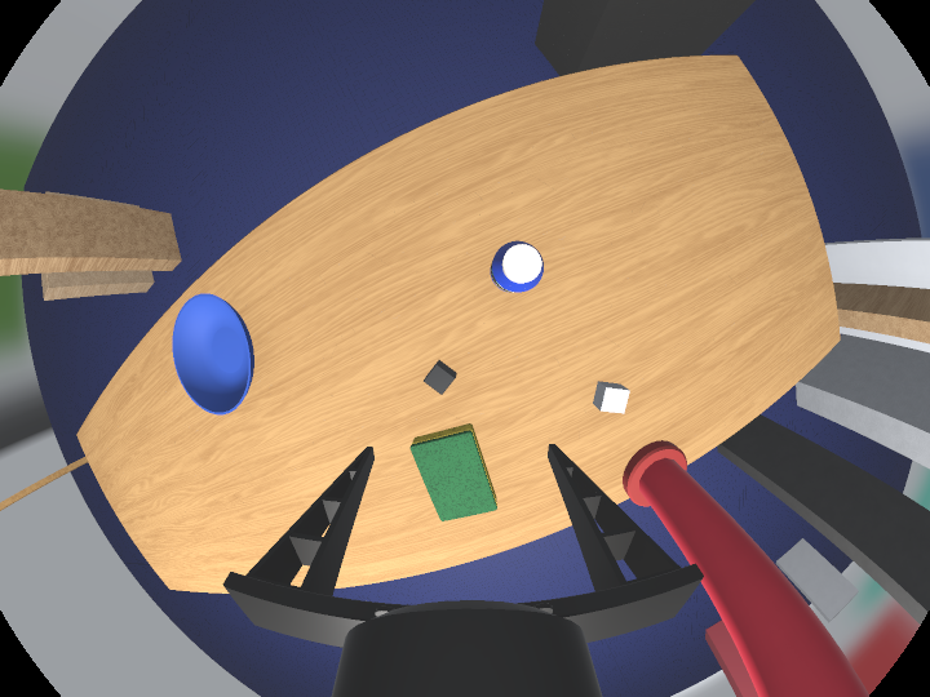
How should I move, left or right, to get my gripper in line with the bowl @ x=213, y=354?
Confirmed: left.
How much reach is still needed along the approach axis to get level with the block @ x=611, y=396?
16.8 cm ahead.
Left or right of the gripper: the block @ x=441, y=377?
Looks like left.
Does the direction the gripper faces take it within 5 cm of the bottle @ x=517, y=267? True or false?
false
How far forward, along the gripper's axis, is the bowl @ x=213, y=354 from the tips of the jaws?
About 22.5 cm along the axis.
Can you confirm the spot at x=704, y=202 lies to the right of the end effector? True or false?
true
